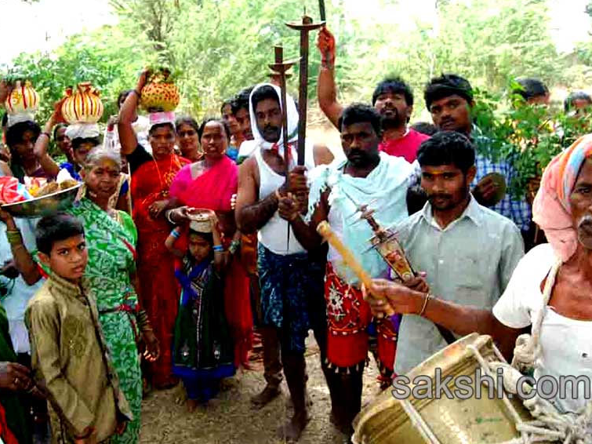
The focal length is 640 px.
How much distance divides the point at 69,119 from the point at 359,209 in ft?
9.31

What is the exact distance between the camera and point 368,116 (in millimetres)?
3432

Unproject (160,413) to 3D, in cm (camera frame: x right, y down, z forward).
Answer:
(-94, 133, 446)

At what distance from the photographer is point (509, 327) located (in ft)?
6.93

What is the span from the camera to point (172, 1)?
12661mm

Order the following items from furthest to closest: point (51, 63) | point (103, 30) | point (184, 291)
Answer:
point (103, 30)
point (51, 63)
point (184, 291)

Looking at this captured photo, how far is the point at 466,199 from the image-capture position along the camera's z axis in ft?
9.11

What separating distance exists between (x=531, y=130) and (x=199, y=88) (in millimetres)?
10577

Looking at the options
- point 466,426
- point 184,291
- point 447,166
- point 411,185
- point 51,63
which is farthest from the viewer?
point 51,63

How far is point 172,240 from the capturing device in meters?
4.46

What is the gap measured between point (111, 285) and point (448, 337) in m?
1.77

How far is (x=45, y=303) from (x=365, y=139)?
70.7 inches

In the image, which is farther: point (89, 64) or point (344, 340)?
point (89, 64)

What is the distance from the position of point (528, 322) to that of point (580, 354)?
0.81ft

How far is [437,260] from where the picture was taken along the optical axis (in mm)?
2783

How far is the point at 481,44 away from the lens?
52.9 ft

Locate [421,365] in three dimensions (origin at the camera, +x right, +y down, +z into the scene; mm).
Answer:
(372, 426, 1921)

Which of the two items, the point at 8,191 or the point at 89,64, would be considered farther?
the point at 89,64

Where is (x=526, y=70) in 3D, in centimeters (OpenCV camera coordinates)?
(573, -375, 1617)

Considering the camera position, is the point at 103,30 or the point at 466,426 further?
the point at 103,30

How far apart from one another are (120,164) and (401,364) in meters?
2.05

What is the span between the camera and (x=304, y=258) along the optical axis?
387cm

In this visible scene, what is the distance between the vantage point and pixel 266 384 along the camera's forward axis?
4.70 meters
